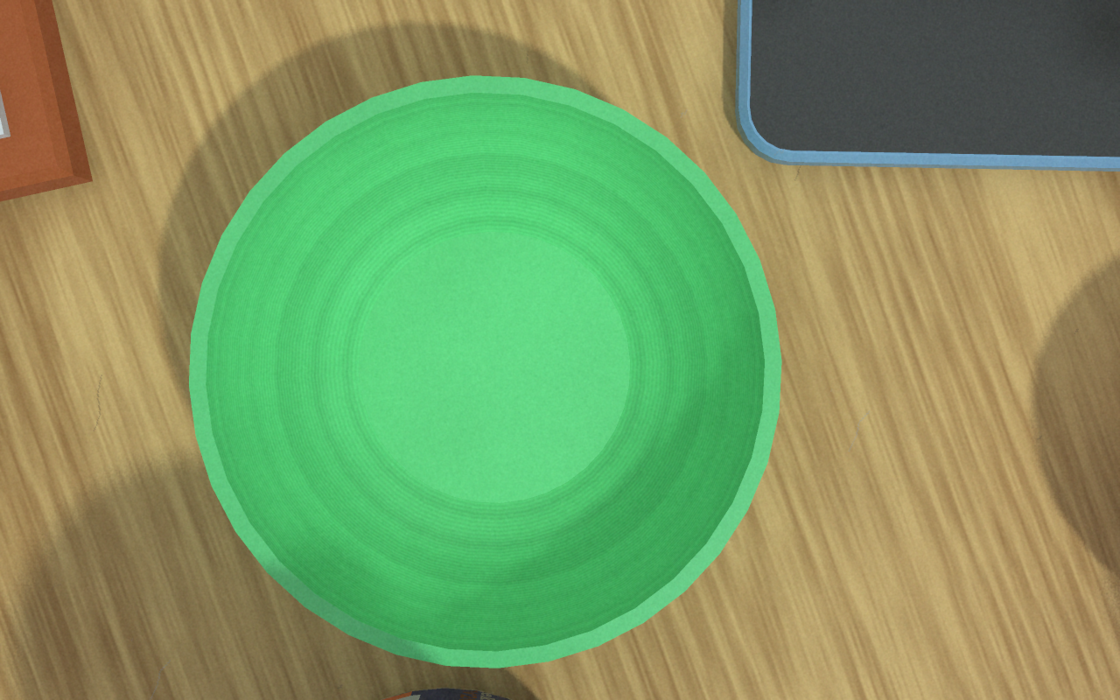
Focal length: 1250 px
**Question:** What's the distance from my viewpoint to the bowl at pixel column 485, row 371 (cm)?
**Answer:** Roughly 25.1 centimeters

**Question:** Report the depth value at the point at column 1066, row 499. (Unit: cm)
**Answer:** Roughly 25.6 centimeters

**Question:** The point at column 640, row 158 — depth (cm)?
**Answer:** Roughly 22.6 centimeters

**Question:** Find the depth of the point at column 865, row 31. (Unit: cm)
**Answer:** Roughly 24.6 centimeters

**Question:** How far does the point at column 967, row 53 lie from the point of view of this shot (cm)?
**Answer:** Roughly 24.6 centimeters

**Question:** So how far away from us is the point at column 940, row 151 in this picture (cm)?
**Answer:** Roughly 24.6 centimeters

**Question:** From this vantage point, how far off is the point at column 549, row 120 (cm)?
**Answer:** Roughly 22.7 centimeters

